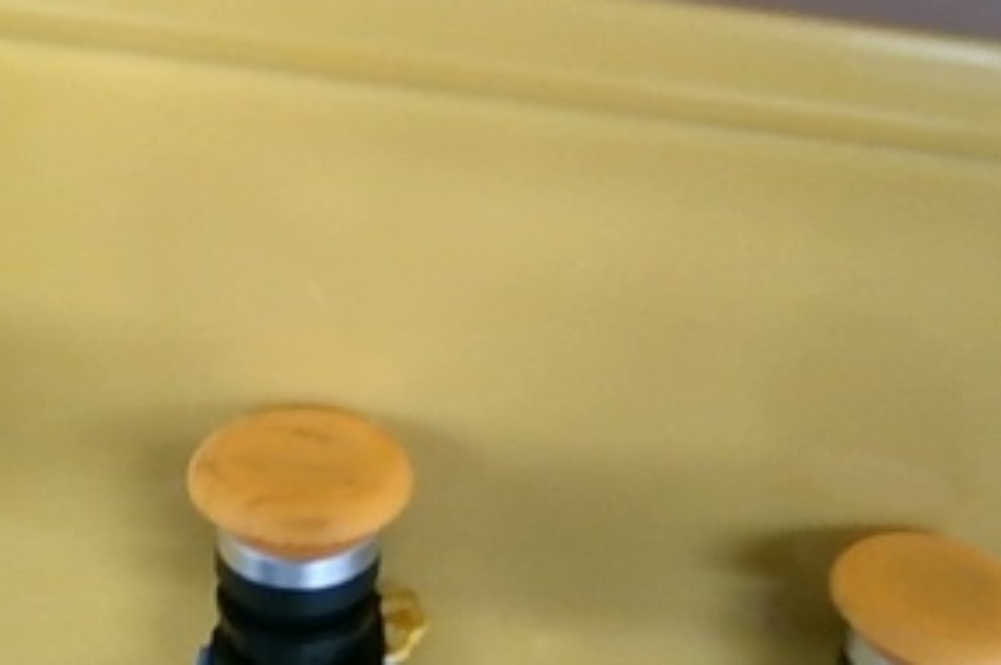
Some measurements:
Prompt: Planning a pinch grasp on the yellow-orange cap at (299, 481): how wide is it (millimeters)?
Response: 38

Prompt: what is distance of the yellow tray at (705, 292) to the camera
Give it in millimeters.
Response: 248

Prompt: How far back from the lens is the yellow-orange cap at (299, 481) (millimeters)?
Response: 232

